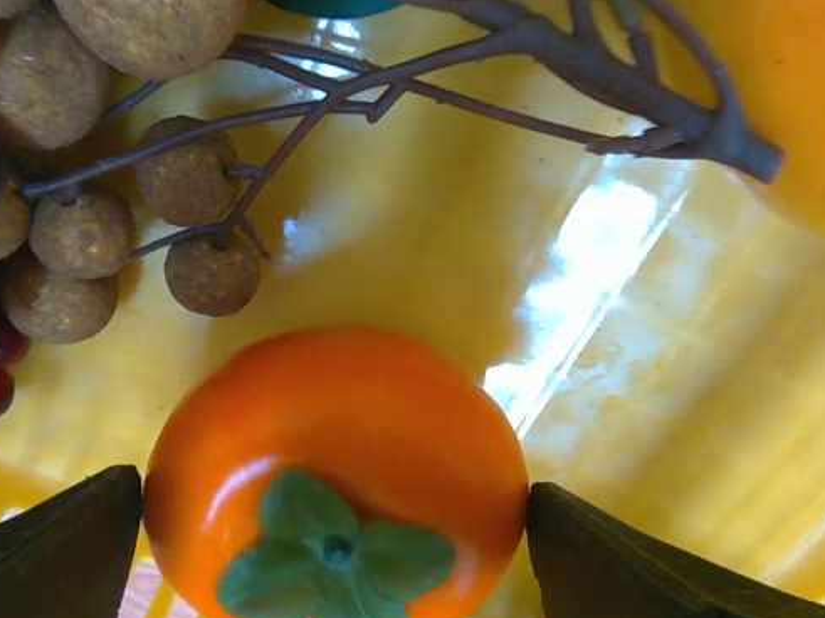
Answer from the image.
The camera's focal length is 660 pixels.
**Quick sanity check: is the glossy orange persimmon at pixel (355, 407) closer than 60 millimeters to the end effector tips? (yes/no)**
Yes.

